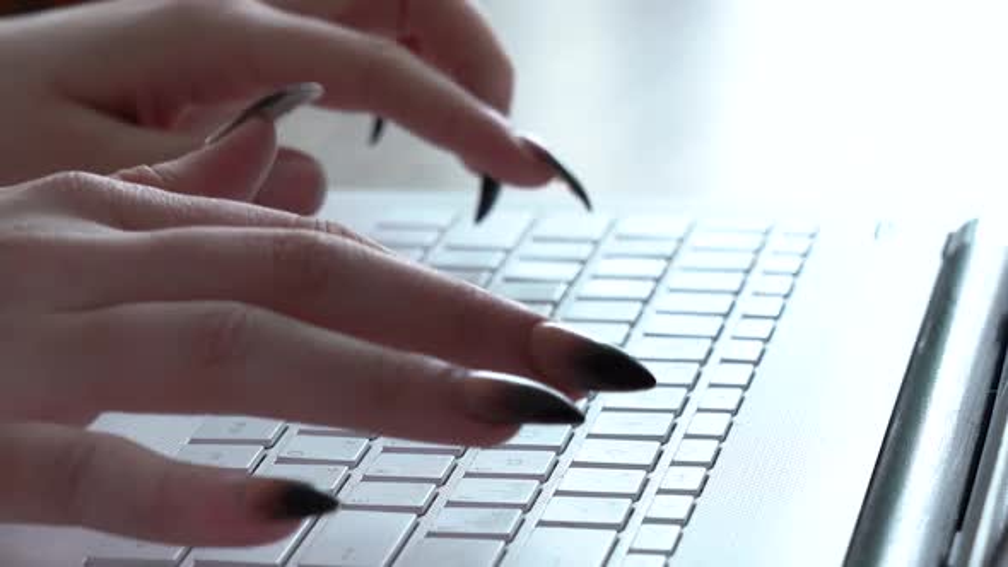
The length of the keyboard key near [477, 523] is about 1.5cm.
